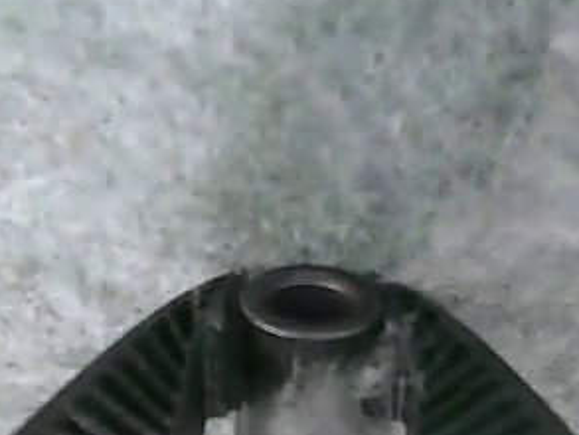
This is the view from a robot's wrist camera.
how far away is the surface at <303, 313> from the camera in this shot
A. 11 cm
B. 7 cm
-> A.
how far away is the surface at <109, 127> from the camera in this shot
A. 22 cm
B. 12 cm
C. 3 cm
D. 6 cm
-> B.
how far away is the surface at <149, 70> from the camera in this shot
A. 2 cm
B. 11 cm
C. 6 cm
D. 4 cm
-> B.
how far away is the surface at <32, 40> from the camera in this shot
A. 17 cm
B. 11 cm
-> B.
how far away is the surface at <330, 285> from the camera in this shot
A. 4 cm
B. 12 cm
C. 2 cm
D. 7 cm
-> B.
